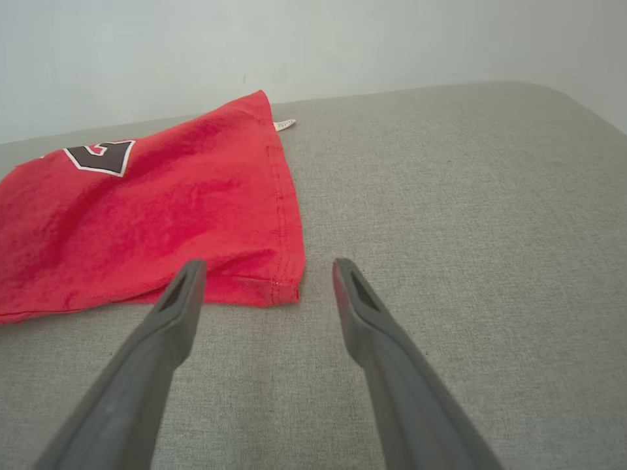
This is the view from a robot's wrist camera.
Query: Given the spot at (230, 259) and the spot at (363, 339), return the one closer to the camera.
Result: spot at (363, 339)
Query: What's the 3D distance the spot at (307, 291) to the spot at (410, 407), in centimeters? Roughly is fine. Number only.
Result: 16
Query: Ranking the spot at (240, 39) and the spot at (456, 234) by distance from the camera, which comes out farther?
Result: spot at (240, 39)
